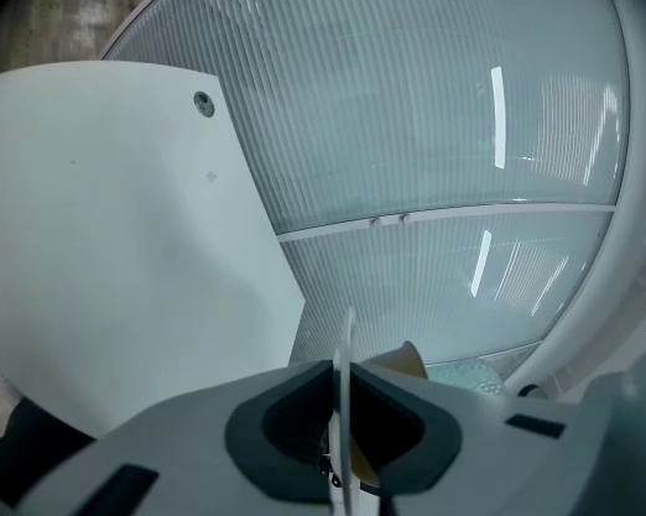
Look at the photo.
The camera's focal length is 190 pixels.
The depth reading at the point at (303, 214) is 64.4 cm.
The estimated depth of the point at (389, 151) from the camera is 49.5 cm.
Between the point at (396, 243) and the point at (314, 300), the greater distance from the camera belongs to the point at (314, 300).
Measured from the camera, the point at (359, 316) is 87.6 cm away.
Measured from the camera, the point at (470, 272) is 65.9 cm away.
